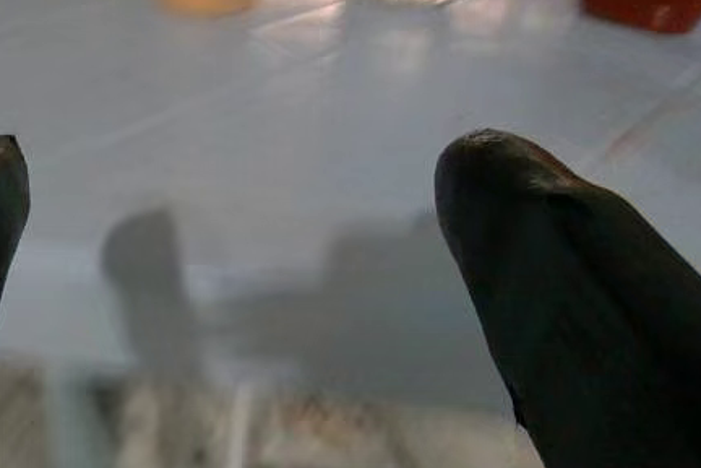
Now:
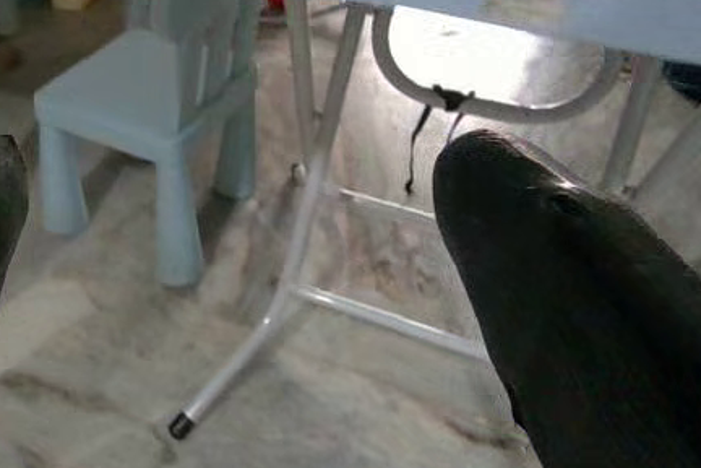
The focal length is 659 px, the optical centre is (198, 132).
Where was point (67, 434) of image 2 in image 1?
out of view
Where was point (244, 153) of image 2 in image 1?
hidden
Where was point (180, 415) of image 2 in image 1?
out of view
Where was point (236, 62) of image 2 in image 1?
hidden
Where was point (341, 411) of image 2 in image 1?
out of view
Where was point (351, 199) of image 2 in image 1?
hidden
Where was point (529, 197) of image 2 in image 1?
on the gripper
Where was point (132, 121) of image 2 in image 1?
hidden
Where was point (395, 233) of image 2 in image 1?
hidden
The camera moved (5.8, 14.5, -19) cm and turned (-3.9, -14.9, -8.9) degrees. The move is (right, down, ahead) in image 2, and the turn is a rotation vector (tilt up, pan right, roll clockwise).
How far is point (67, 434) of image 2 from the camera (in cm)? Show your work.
Same point in image 1: out of view, so can't triangulate
Depth ≈ 88.1 cm
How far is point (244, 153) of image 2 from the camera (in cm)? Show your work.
Same point in image 1: hidden, so can't triangulate
Depth ≈ 118.5 cm
